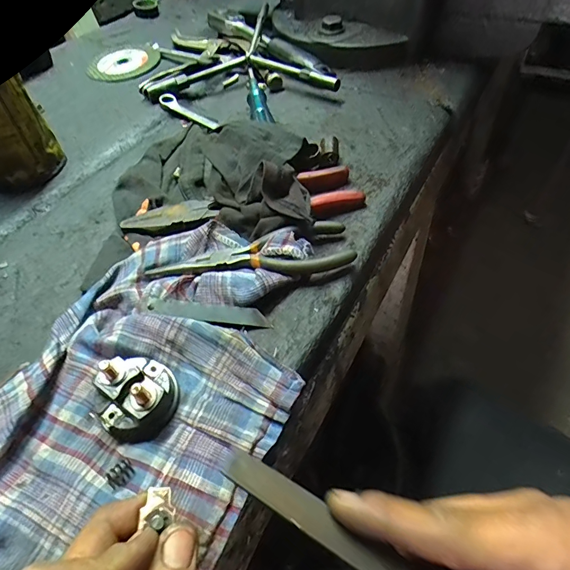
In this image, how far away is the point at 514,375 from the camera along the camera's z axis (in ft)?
4.541

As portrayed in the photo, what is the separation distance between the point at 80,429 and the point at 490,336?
4.946ft

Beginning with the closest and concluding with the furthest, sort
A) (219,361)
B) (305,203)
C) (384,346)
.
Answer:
(219,361) → (305,203) → (384,346)

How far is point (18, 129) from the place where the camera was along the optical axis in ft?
1.147

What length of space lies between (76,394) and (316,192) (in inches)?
10.48

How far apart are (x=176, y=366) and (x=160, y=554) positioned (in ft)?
0.372

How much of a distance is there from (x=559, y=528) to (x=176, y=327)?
0.219 m

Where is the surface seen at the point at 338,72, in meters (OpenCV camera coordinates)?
(0.064, -0.255, 0.481)

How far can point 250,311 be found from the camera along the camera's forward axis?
280 millimetres

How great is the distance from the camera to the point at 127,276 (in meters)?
0.299

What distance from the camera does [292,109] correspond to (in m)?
0.458

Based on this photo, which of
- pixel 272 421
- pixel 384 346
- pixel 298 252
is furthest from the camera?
pixel 384 346

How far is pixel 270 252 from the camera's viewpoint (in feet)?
0.976

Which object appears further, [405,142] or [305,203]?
[405,142]

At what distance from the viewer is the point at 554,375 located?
137.2 centimetres

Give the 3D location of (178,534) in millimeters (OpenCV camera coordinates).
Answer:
(-47, 109, 175)

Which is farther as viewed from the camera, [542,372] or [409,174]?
[542,372]

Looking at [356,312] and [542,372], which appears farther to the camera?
[542,372]

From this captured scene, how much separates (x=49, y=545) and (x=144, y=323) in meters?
0.125

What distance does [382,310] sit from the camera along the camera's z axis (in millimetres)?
607

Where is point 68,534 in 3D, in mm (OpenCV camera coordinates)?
(-108, 124, 200)

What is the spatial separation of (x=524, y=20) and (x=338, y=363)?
43.7 cm

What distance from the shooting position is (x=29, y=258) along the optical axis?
1.071 ft
